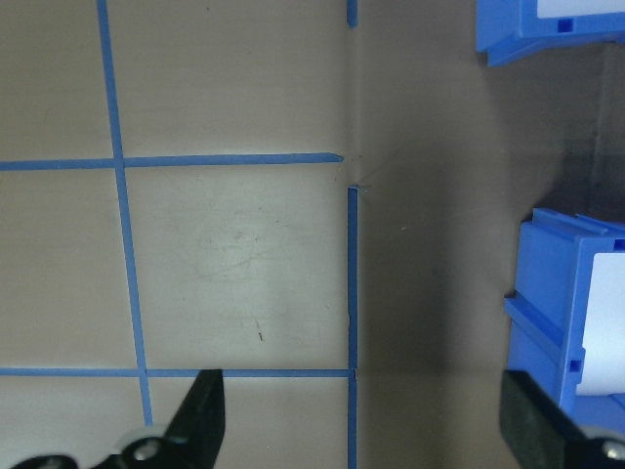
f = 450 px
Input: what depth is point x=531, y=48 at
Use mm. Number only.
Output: 335
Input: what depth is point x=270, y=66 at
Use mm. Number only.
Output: 441
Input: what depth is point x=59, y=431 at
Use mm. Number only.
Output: 543
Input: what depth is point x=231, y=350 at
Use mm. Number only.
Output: 508
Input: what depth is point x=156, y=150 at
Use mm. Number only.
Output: 464
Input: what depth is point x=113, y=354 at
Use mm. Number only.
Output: 517
